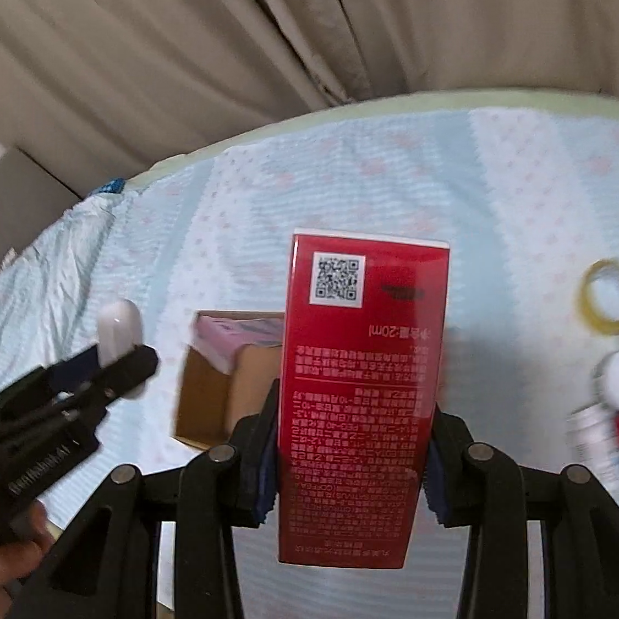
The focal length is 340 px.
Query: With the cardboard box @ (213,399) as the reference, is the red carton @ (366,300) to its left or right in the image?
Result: Right.
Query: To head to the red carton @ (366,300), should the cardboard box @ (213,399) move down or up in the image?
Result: Up.
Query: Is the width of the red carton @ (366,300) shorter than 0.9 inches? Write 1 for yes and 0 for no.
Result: 0
